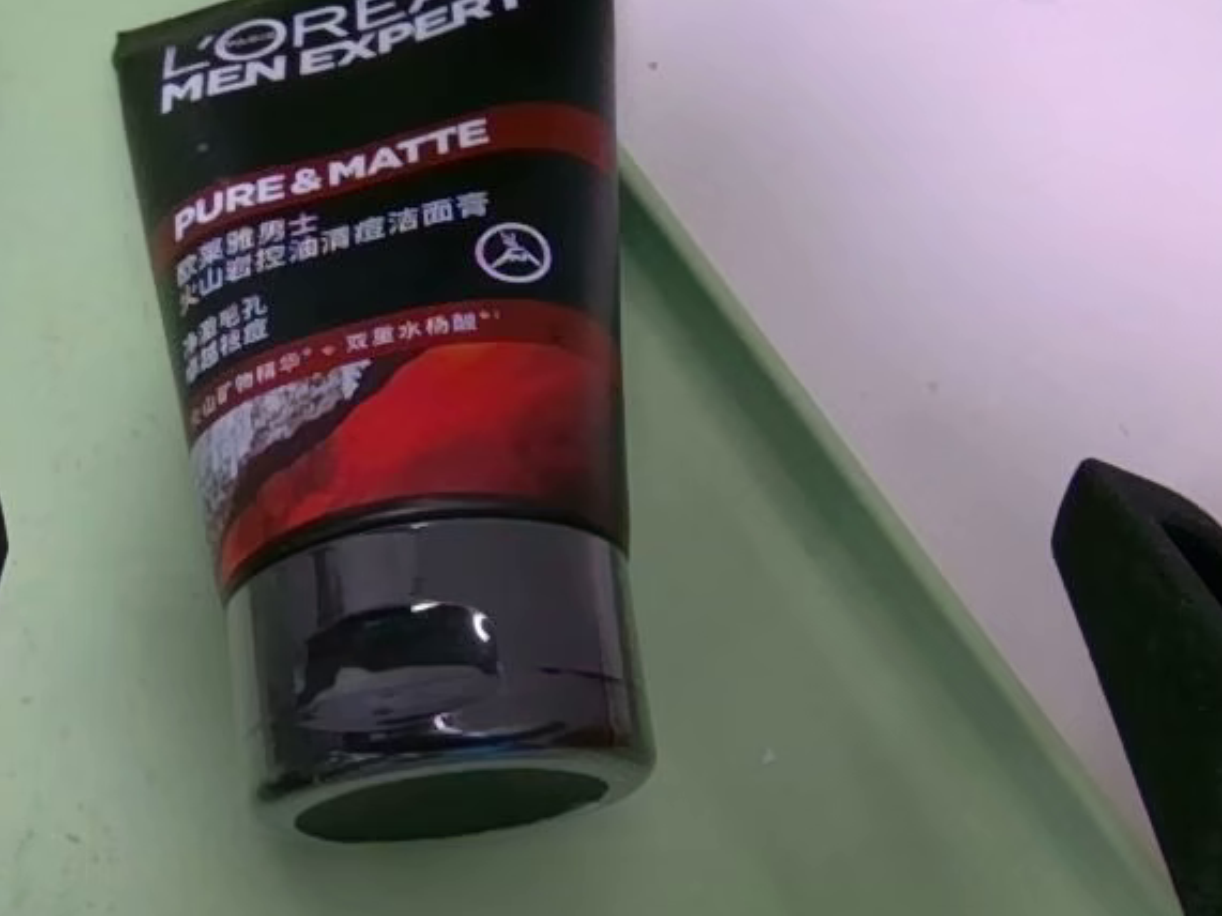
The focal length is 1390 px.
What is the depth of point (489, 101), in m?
0.177
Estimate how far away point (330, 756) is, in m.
0.145
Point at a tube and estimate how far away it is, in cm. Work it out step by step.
Location: (394, 345)
Edges: (187, 427), (622, 342)
Size in the image = √((622 − 187)² + (427 − 342)²) = 443 px
Physical size ≈ 5.4 cm
Distance from the camera = focal length × physical size / size in the image = 1390 × 5.4 / 443 = 16.9 cm
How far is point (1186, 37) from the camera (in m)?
0.219
